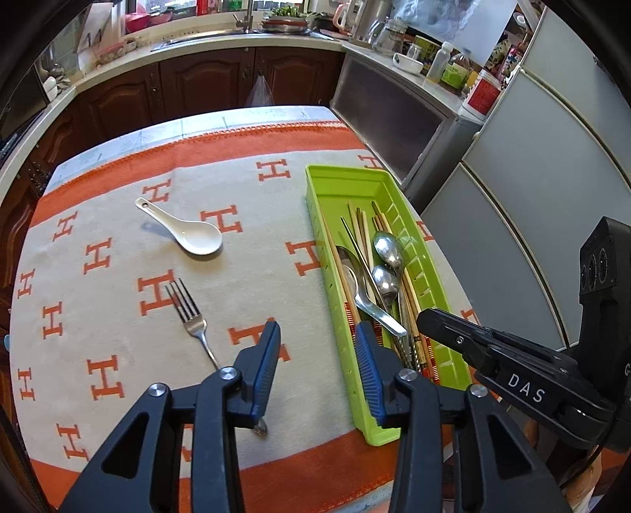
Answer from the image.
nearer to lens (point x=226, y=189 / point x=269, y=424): Point x=269, y=424.
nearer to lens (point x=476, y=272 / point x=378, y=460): Point x=378, y=460.
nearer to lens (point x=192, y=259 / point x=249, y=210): Point x=192, y=259.
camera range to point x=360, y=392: 7 inches.
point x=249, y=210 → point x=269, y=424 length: 9 inches.
